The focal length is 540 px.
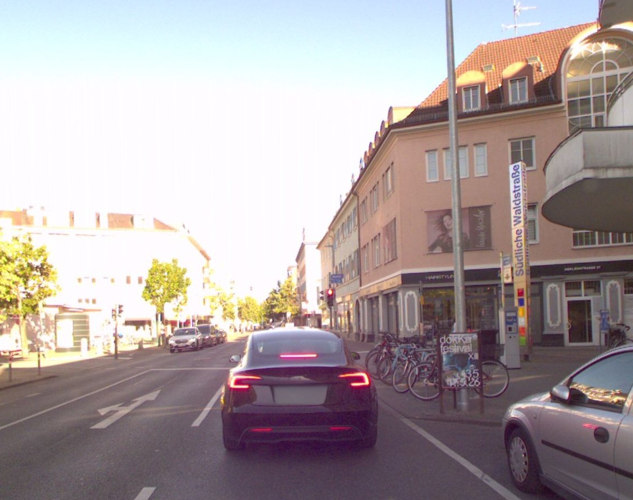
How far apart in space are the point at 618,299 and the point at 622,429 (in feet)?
80.4

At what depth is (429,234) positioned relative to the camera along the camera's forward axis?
27.8m

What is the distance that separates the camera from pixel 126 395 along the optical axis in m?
11.6

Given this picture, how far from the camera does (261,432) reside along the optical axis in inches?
220

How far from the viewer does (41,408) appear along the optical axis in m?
10.1

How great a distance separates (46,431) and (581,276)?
954 inches

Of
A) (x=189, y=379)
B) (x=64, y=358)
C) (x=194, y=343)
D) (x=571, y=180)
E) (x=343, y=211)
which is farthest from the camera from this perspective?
(x=343, y=211)

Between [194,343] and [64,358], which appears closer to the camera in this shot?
[64,358]

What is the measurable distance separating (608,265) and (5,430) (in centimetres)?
2511

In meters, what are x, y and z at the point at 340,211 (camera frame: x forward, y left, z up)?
(48.26, -1.79, 3.13)

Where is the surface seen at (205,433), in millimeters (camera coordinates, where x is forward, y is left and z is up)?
(7180, 1572, -2533)

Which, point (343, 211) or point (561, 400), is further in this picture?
point (343, 211)

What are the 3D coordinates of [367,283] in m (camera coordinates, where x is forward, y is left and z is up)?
(37.58, -3.33, -2.38)

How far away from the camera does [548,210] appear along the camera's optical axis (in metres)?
12.2

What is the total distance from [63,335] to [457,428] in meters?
33.7

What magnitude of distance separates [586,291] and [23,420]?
24.2 meters

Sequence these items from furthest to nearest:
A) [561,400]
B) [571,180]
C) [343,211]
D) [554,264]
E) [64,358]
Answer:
[343,211] > [64,358] > [554,264] > [571,180] > [561,400]

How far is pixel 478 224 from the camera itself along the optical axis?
2722 cm

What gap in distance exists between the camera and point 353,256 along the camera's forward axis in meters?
43.2

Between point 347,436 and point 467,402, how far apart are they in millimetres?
4489

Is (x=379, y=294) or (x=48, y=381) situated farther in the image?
(x=379, y=294)

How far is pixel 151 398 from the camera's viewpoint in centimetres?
1094

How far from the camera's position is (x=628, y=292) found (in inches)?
994
